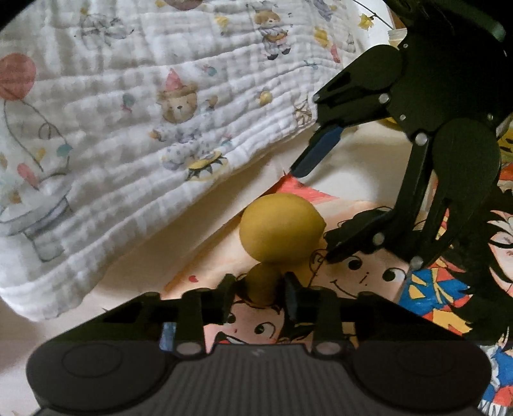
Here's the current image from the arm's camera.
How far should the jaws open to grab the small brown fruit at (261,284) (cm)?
About 2.3 centimetres
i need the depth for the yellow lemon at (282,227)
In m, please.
About 0.156 metres
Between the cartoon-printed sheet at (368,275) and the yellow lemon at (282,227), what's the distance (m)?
About 0.071 metres
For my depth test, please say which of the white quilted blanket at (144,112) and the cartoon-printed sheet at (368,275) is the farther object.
The cartoon-printed sheet
